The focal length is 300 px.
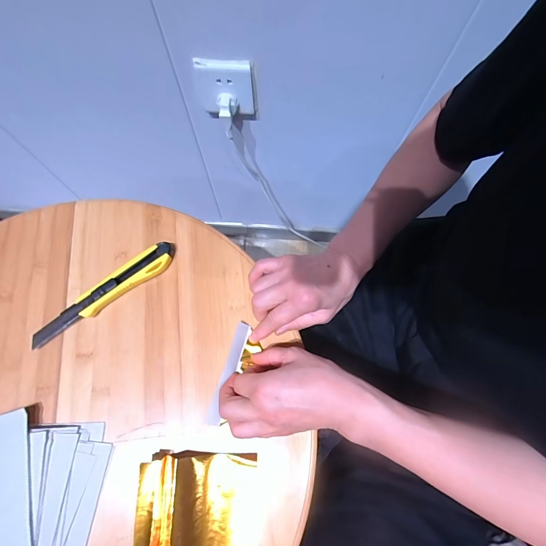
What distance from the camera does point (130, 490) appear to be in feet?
1.04

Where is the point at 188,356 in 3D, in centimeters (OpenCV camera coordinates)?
(-10.3, 10.2, 36.5)

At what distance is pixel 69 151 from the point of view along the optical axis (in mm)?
670

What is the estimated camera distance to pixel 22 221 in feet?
1.36

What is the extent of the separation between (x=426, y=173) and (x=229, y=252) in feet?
0.85

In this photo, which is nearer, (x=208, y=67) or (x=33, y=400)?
(x=33, y=400)

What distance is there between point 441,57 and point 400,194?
0.25 metres

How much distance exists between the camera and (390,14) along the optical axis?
14.27 inches

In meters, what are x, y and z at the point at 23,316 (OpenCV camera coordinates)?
(-0.316, 0.055, 0.377)

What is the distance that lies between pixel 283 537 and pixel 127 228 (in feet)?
1.35

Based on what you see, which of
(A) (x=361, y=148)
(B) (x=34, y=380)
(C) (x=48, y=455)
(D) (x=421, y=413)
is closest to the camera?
(D) (x=421, y=413)

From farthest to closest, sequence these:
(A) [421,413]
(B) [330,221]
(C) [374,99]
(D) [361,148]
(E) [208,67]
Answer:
(B) [330,221], (D) [361,148], (C) [374,99], (E) [208,67], (A) [421,413]

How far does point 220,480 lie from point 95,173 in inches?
28.53

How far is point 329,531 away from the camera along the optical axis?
13.21 inches

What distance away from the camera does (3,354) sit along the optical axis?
0.36 meters

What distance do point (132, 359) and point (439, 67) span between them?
0.59 m

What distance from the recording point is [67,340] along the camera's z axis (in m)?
0.37

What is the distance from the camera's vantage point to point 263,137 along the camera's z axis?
60.5cm

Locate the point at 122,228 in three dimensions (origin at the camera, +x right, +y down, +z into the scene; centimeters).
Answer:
(-21.0, -6.2, 41.7)

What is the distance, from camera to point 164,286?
39.1 centimetres

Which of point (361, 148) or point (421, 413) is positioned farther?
point (361, 148)

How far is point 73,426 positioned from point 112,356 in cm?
8.1

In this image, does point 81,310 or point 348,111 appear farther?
point 348,111
